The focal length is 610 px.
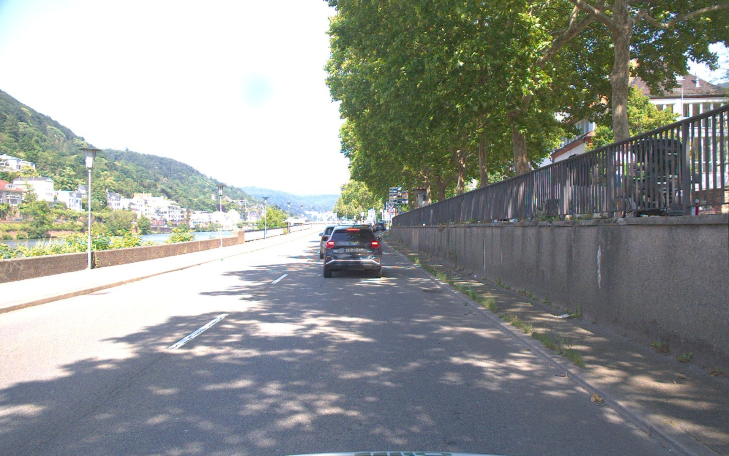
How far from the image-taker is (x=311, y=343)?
8.13m

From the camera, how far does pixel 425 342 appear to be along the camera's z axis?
26.7 feet

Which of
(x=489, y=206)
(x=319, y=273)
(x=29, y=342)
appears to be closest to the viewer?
(x=29, y=342)

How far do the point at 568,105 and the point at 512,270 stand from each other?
68.2 feet

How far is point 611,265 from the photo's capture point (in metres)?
8.37

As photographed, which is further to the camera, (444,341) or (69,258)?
(69,258)

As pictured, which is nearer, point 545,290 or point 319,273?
point 545,290

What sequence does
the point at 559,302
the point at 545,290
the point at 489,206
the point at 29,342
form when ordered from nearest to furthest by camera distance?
the point at 29,342
the point at 559,302
the point at 545,290
the point at 489,206

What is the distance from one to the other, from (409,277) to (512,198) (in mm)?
5615

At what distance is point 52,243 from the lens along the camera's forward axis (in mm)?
23168

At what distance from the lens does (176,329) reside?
30.3 ft

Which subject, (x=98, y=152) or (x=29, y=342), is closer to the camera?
(x=29, y=342)

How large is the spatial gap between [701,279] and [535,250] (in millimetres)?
5727

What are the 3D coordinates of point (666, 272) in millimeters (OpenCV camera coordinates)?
(3313, 513, 6870)

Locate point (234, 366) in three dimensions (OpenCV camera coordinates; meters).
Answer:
(-1.50, 1.50, 6.79)

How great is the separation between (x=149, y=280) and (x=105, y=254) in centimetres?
554

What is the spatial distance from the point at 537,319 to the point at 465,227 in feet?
34.7

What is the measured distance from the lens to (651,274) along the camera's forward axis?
7.23m

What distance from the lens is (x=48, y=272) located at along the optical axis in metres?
19.4

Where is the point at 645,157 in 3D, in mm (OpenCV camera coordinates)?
(3480, -800, 7754)

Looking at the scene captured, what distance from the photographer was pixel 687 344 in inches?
253

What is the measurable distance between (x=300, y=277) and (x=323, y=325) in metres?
9.19

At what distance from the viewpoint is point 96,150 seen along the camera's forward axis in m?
21.9
